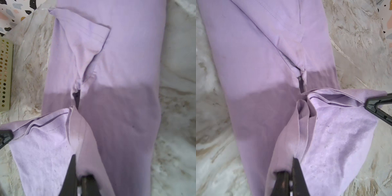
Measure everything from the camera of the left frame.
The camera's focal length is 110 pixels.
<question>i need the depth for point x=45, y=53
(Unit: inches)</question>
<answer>10.8 inches.</answer>
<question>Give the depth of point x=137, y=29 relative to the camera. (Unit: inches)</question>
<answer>5.8 inches.</answer>
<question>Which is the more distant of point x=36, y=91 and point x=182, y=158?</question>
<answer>Point x=36, y=91.</answer>
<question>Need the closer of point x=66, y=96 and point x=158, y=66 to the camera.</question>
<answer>Point x=158, y=66.</answer>
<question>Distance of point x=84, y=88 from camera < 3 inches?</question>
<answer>No.</answer>
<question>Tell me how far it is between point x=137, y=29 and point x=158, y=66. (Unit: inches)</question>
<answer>2.0 inches.</answer>
